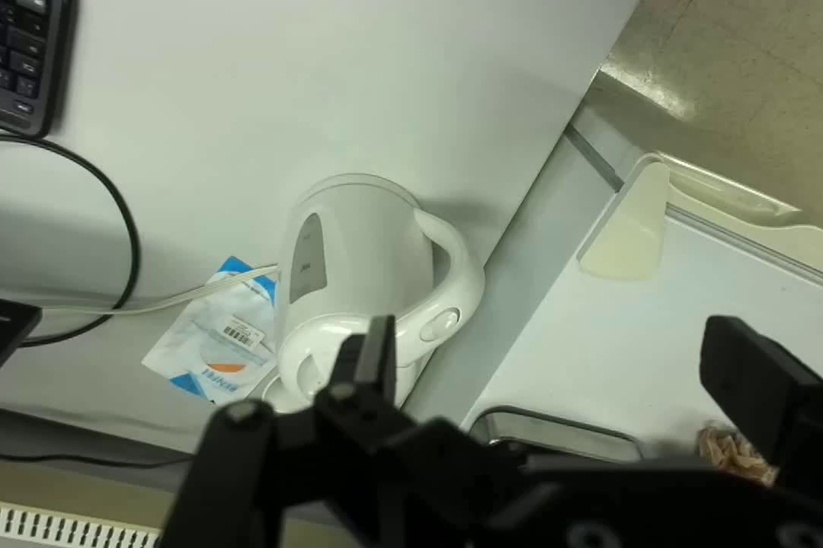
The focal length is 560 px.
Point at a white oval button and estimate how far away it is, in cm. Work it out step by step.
Location: (439, 326)
Edge pixels: (422, 339), (459, 311)
Size in the image = √((459 − 422)² + (339 − 311)²) = 46 px
True size ≈ 3.5 cm
Distance = focal length × true size ÷ size in the image = 560 × 3.5 ÷ 46 = 42.6 cm
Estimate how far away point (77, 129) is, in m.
0.557
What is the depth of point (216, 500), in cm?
8.7
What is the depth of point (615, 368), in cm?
56.3
